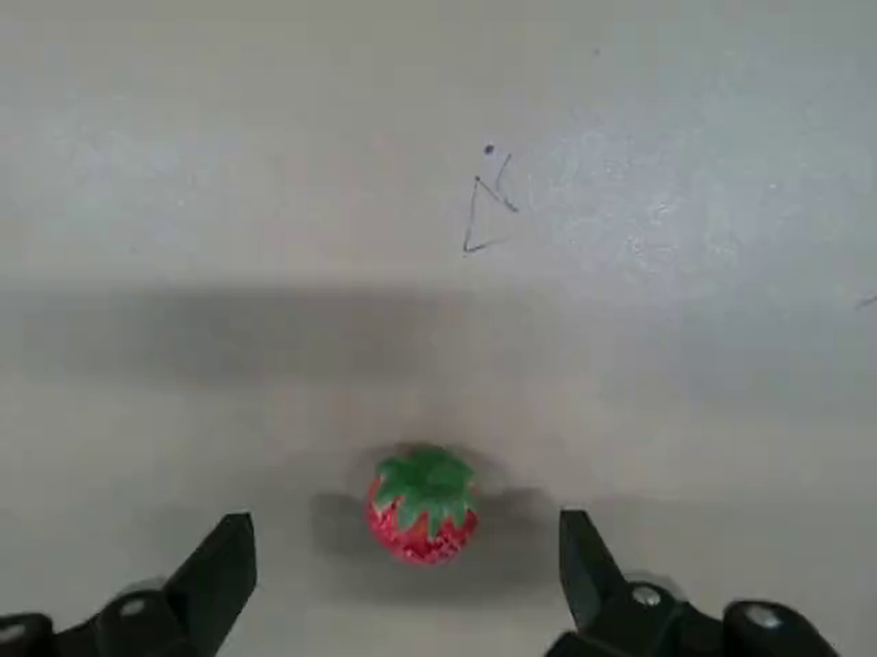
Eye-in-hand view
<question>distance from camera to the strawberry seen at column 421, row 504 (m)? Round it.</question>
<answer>About 0.15 metres</answer>
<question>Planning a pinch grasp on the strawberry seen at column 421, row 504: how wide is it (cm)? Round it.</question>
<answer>About 3 centimetres</answer>
